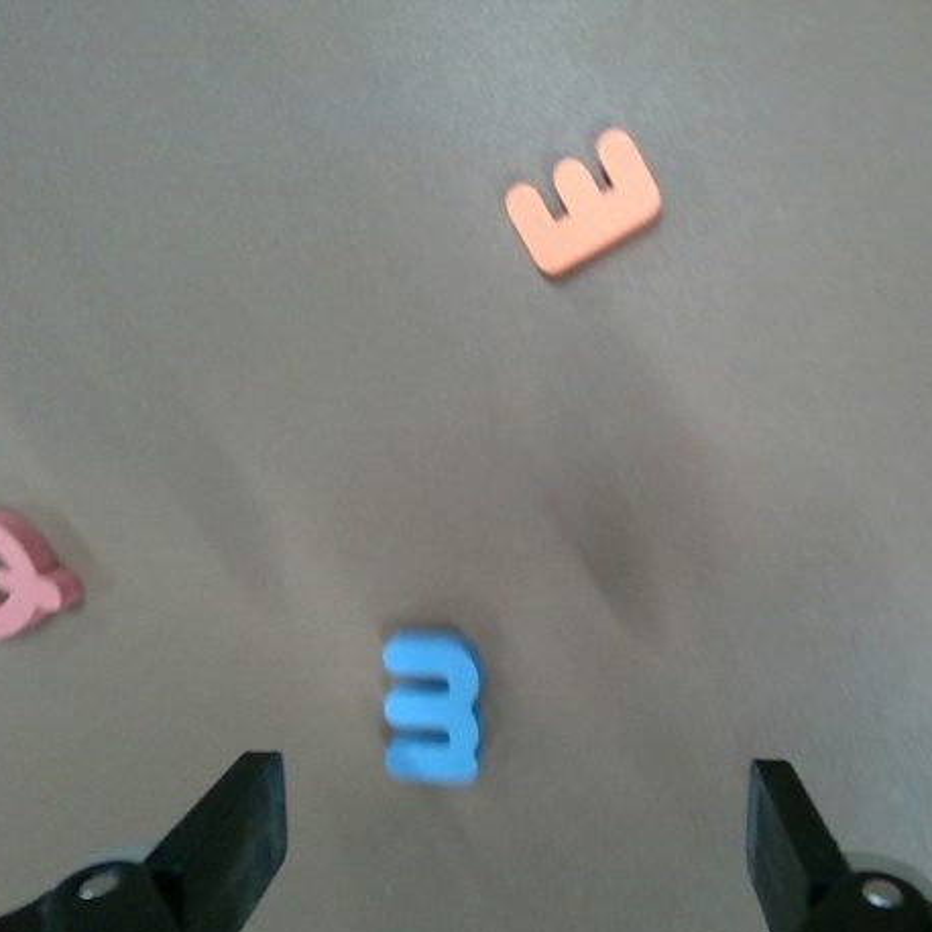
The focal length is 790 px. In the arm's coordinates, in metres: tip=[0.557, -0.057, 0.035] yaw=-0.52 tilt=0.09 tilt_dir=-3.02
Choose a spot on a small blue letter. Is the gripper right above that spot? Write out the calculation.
Small blue letter: pixel (432, 721)
Going straight down, the gripper lands at: (539, 716)
Offset right in the image: about -0.027 m
Offset up in the image: about 0.002 m
Image right, in the arm's axes = (cos(yaw), sin(yaw)) = (cos(-0.52), sin(-0.52)) = (0.868, -0.497)
Image up, in the arm's axes = (-sin(yaw), cos(yaw)) = (0.497, 0.868)
Move = offset right * image right + offset up * image up = -0.027 * (0.868, -0.497) + 0.002 * (0.497, 0.868) = (-0.022, 0.015) m
Target = tip + move = (0.557, -0.057) + (-0.022, 0.015) = (0.535, -0.042) m
Distance to move = sqrt((-0.022)^2 + 0.015^2) = 0.027 m
Lined up (within 0.02 m)? 0.027 >= 0.02, so no
